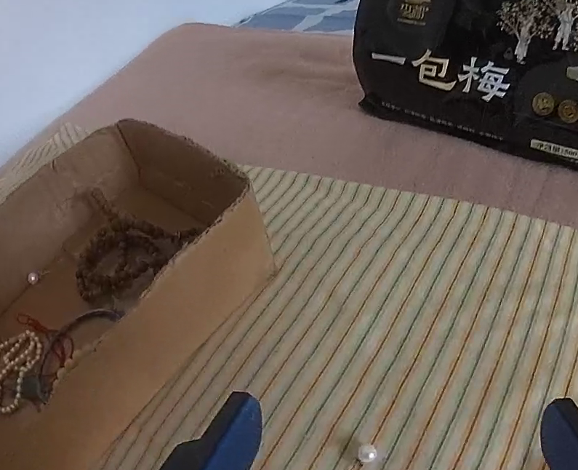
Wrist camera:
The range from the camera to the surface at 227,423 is 9.7 cm.
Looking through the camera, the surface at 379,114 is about 37.2 cm away.
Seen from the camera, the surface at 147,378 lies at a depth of 20.8 cm.
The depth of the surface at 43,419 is 15.6 cm.
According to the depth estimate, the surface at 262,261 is 24.9 cm from the camera.
